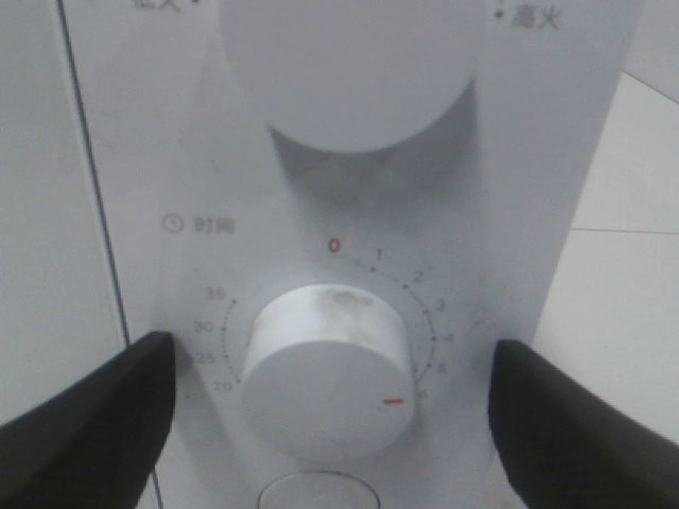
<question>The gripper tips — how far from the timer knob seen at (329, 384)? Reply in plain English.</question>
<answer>About 1.5 cm from the timer knob seen at (329, 384).</answer>
